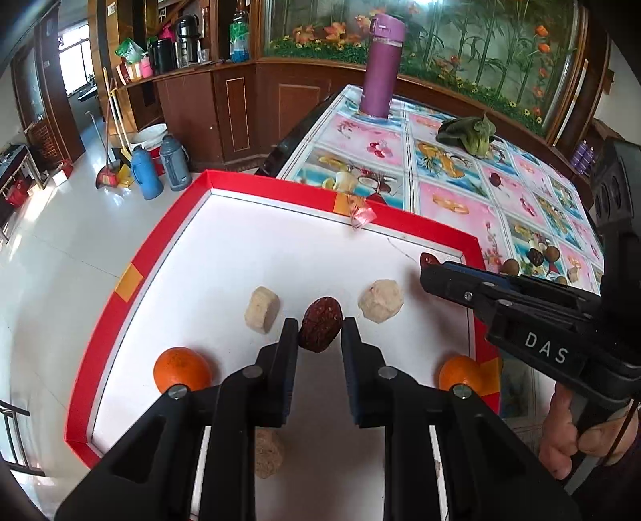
camera to point (459, 307) distance pls
Measure in metres. Answer in a sentence.
From where the picture was taken, point (459, 307) is about 0.174 m away.

Between point (263, 302) and the dark red date near (321, 330), which is at greater depth? Answer in a sentence.
Given point (263, 302) and the dark red date near (321, 330), the farther one from the lens is point (263, 302).

Distance, the dark red date near (321, 330) to point (365, 285) (metres)? Answer in a sentence.
A straight line from the dark red date near (321, 330) to point (365, 285) would be 0.073 m long.

